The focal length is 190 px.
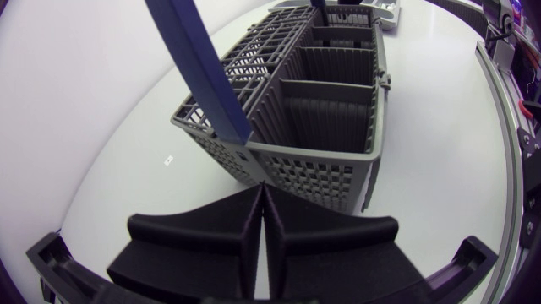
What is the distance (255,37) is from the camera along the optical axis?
0.599ft

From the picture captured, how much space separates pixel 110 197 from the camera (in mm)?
308

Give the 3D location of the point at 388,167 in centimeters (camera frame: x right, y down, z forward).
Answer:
(13.6, 3.2, 17.3)

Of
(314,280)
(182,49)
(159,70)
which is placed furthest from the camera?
(159,70)

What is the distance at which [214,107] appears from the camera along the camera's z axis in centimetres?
8.9

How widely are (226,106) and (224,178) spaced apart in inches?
6.77

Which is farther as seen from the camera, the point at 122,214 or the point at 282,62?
the point at 122,214

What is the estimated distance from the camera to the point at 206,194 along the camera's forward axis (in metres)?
0.23

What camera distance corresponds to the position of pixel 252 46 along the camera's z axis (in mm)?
182

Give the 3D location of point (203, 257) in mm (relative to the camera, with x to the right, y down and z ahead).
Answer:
(-13, 27, 36)

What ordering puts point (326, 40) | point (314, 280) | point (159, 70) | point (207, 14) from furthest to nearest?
point (207, 14) → point (159, 70) → point (326, 40) → point (314, 280)

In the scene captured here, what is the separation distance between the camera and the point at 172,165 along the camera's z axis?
292mm

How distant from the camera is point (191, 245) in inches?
1.45

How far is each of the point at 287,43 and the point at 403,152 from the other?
0.17m

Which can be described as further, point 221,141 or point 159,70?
point 159,70

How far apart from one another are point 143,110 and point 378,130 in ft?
1.87

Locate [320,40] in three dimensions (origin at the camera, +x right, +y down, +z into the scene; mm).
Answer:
(66, -110, 191)

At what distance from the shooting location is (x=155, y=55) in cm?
54.5

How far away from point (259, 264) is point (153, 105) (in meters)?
0.48

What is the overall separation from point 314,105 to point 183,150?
243 millimetres

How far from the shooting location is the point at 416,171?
0.511 feet

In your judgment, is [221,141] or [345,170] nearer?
[345,170]

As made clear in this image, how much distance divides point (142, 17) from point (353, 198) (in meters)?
0.73
